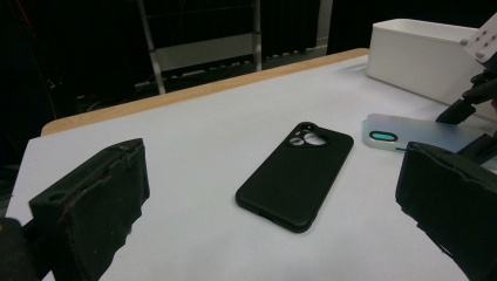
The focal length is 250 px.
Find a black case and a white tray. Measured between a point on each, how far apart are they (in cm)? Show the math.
Black case: at (298, 176), depth ≈ 26.2 cm
White tray: at (422, 64), depth ≈ 40.1 cm
Offset across the image ≈ 27.6 cm
Depth offset = 40.1 - 26.2 = 13.9 cm
Straight-line distance = √(offset across the image² + depth offset²) = √(27.6² + 13.9²) = 30.9 cm
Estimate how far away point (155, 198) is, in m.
0.257
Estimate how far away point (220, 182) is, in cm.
27.4
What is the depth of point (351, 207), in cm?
23.8
